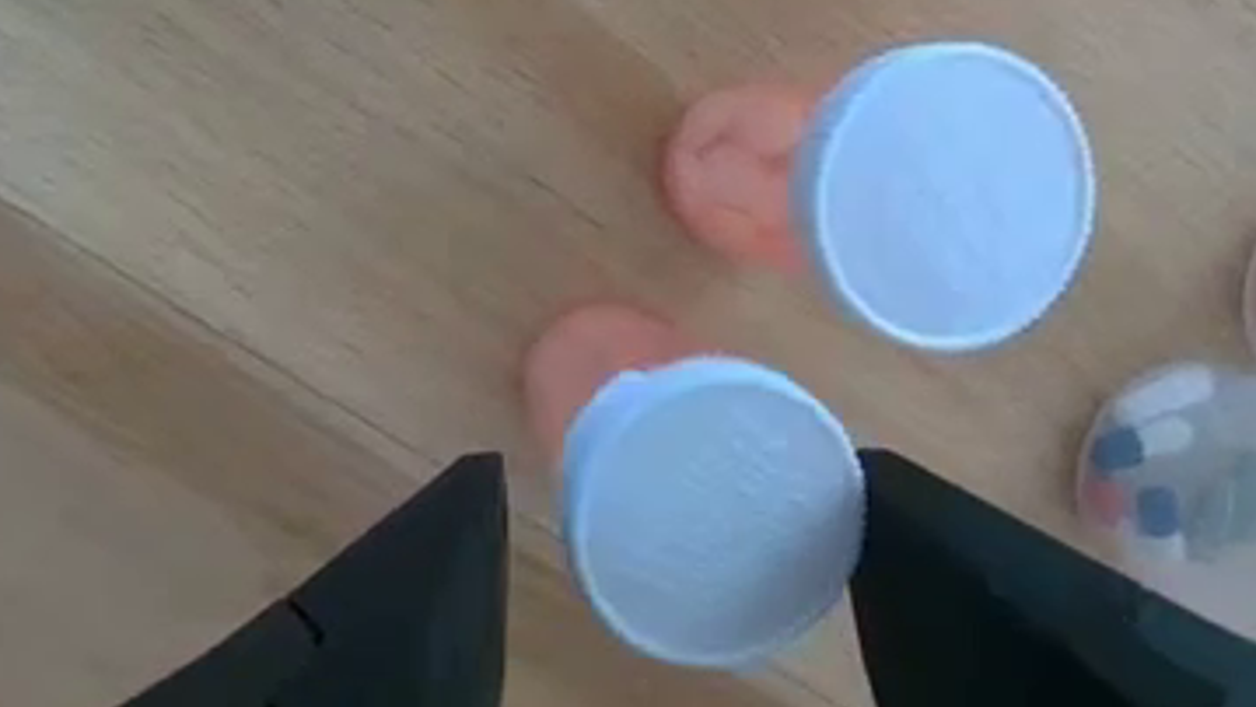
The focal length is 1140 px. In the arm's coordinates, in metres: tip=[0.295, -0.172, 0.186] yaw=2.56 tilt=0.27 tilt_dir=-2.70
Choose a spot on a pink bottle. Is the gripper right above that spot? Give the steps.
Pink bottle: at (711, 505)
Spot straight below the gripper: (694, 496)
Gap right in the image ≈ -0.002 m
Gap up in the image ≈ 0.003 m
Image right, in the arm's axes = (cos(yaw), sin(yaw)) = (cos(2.56), sin(2.56)) = (-0.836, 0.549)
Image up, in the arm's axes = (-sin(yaw), cos(yaw)) = (-0.549, -0.836)
Move = gap right × image right + gap up × image up = -0.002 × (-0.836, 0.549) + 0.003 × (-0.549, -0.836) = (0.000, -0.004) m
Goal = tip + move = (0.295, -0.172) + (0.000, -0.004) = (0.295, -0.176) m
Distance to move = √(0.000² + (-0.004)²) = 0.004 m
Lined up (within 0.02 m)? 0.004 < 0.02, so yes
